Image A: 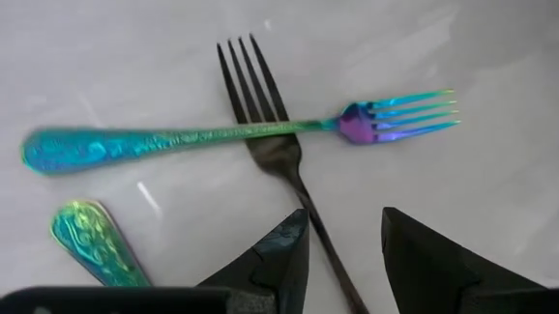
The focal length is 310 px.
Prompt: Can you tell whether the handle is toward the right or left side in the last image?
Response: Left

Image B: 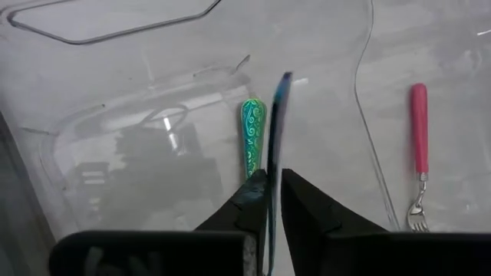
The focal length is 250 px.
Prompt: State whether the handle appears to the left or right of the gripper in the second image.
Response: Right

